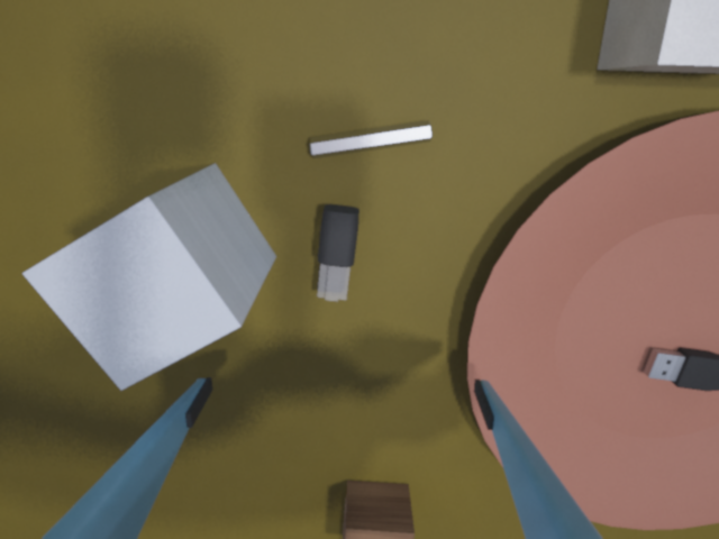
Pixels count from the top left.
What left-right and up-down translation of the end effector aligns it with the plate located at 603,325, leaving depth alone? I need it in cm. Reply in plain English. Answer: To face the plate located at 603,325 head-on, the hand should translate 10.8 centimeters to the right and 1.0 centimeters up.
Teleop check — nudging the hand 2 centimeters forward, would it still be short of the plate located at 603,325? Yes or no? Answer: yes
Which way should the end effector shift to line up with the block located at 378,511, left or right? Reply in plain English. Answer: To grasp the block located at 378,511, the jaws have to slide right.
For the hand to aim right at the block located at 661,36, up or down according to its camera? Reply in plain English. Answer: To line up on the block located at 661,36, the camera view shows the gripper should go up.
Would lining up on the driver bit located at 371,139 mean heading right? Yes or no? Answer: yes
